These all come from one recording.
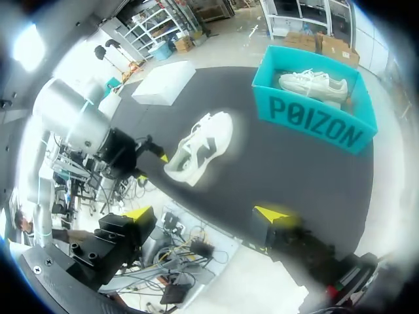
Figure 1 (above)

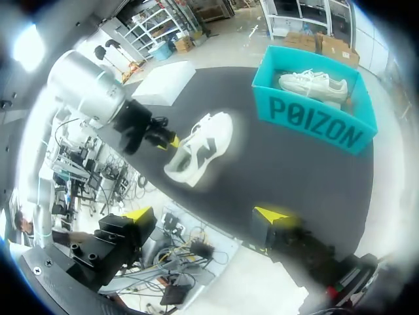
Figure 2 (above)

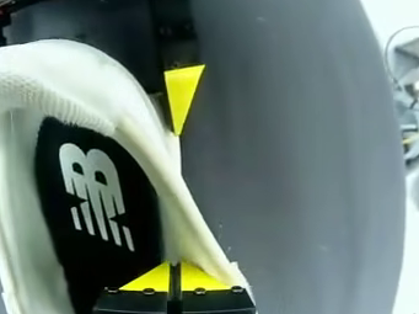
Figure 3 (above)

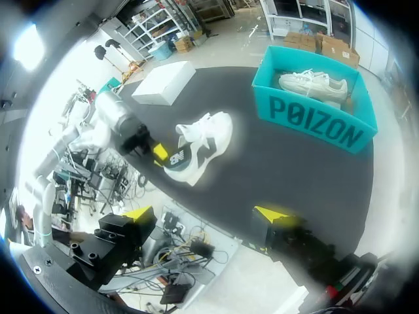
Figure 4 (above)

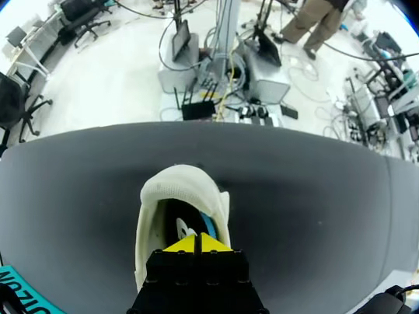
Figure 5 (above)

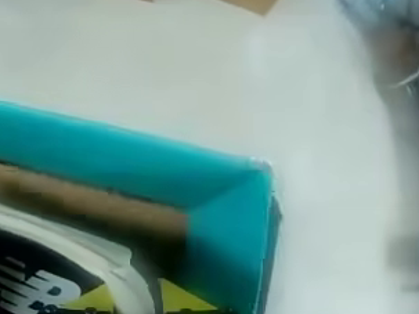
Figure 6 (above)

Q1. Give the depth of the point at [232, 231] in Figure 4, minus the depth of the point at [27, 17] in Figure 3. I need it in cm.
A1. 23.6

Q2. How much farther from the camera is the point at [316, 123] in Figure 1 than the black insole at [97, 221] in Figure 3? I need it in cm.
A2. 17.8

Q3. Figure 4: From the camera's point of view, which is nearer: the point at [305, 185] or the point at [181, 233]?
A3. point at [305, 185]

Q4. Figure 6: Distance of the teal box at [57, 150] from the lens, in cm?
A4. 18.8

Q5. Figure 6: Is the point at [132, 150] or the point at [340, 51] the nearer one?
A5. point at [132, 150]

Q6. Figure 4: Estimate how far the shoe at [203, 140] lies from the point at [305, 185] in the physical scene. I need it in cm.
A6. 34.3

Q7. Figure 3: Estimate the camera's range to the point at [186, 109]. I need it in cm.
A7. 13.0

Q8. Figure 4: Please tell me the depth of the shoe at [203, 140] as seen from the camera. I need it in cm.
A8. 42.2

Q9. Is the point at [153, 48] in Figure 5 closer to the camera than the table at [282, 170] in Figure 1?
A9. no

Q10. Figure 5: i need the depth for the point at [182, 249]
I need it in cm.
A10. 8.7

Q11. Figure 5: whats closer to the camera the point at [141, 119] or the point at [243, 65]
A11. point at [243, 65]

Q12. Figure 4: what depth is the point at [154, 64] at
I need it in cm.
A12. 328.1

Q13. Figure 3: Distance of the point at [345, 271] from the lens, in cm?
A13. 19.8

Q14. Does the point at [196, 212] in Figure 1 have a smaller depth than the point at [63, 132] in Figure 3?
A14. no

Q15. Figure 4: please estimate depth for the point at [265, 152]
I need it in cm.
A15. 40.9

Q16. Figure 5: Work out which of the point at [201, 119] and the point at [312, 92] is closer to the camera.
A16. point at [201, 119]

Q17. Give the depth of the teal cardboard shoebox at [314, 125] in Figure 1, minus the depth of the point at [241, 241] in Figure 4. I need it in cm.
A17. -65.3

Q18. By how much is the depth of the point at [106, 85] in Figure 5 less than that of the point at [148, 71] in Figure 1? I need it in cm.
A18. 209.0

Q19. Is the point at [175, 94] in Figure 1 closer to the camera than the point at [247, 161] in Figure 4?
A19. no

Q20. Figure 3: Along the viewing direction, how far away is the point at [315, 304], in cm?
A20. 19.4

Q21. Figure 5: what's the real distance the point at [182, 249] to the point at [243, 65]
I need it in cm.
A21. 104.9

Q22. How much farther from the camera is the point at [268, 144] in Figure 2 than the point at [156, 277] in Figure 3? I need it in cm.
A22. 31.5

